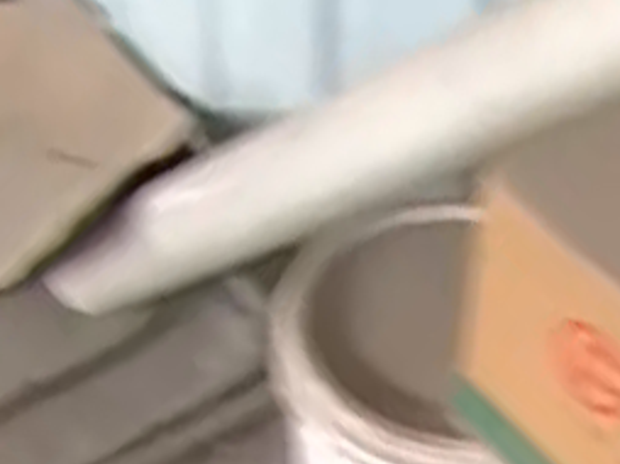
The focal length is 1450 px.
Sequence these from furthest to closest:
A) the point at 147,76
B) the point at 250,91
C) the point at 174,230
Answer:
1. the point at 147,76
2. the point at 250,91
3. the point at 174,230

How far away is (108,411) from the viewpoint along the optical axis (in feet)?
5.678

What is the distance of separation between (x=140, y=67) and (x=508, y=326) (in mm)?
1335

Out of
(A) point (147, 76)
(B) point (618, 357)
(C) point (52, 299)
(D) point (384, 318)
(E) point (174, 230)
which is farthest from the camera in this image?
(A) point (147, 76)

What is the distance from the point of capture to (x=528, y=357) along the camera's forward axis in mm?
1017

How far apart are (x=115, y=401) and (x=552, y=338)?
2.815 ft

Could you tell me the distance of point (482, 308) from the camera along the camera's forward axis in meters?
1.048

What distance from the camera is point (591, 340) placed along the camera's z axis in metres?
0.967

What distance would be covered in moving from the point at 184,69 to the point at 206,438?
0.919 m

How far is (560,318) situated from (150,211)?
0.722 m

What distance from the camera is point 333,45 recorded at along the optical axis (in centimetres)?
166.8

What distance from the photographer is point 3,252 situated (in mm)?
2370

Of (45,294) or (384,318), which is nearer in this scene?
(384,318)

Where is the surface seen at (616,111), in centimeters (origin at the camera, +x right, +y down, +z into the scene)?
(22.3, -8.8, 107.5)

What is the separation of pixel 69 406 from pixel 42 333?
100 mm

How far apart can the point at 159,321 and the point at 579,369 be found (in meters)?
0.869

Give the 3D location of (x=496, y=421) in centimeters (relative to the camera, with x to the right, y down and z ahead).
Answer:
(13.9, 14.2, 108.8)

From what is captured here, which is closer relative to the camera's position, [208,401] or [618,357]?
[618,357]

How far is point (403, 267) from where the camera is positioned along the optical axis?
50.68 inches

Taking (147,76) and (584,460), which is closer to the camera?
(584,460)

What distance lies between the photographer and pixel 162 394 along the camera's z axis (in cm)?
173.5

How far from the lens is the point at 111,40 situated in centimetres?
222.7

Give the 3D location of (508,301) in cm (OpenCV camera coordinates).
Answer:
(13.8, 4.9, 101.7)
